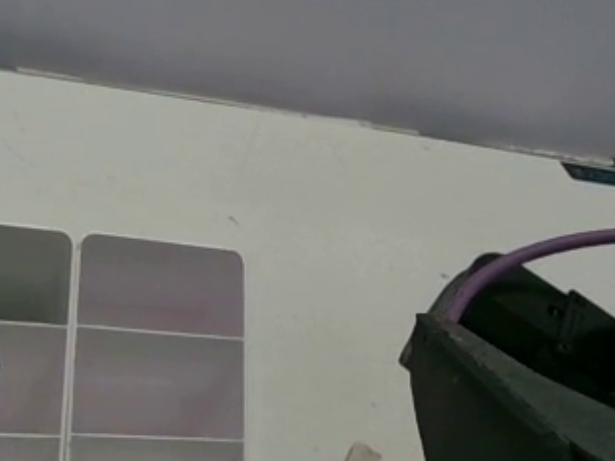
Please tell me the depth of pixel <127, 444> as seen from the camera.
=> approximately 382 mm
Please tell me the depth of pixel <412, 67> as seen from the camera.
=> approximately 873 mm
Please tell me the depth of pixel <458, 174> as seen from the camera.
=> approximately 877 mm
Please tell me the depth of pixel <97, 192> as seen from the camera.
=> approximately 628 mm
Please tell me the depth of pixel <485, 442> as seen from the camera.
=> approximately 107 mm
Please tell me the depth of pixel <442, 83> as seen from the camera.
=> approximately 900 mm
